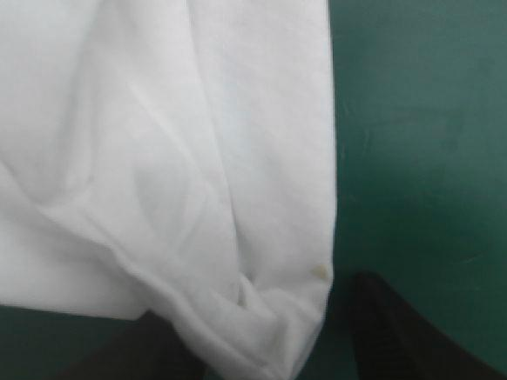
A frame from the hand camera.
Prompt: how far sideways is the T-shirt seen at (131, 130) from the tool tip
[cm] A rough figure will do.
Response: left: 3 cm

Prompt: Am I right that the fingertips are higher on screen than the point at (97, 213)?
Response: no

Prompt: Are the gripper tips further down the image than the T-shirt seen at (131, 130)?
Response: yes

